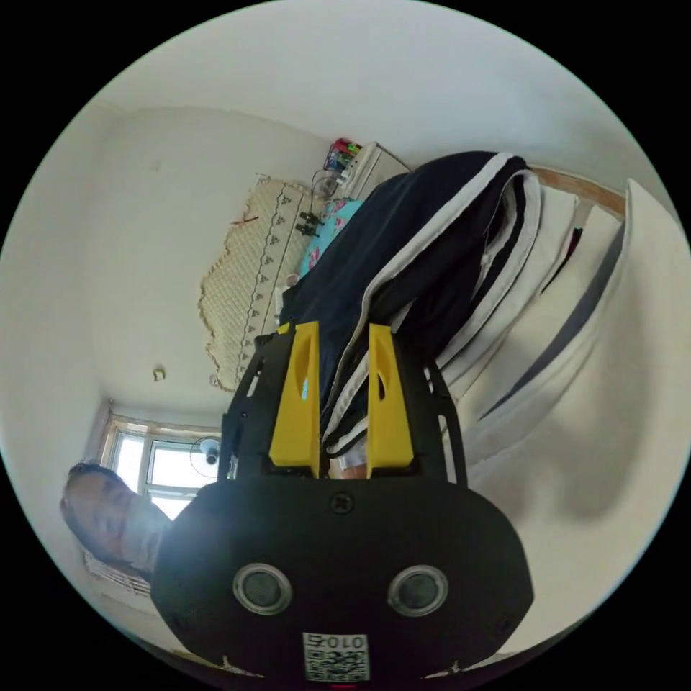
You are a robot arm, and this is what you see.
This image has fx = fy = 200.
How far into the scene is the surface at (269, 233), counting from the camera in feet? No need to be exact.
About 5 feet
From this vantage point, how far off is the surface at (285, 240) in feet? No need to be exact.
About 5 feet
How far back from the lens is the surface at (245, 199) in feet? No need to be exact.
About 4 feet
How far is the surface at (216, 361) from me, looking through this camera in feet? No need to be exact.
About 7 feet
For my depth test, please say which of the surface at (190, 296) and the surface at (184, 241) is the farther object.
The surface at (190, 296)
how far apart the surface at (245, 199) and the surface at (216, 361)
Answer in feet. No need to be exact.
About 6 feet
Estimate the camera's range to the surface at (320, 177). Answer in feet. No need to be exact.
About 5 feet
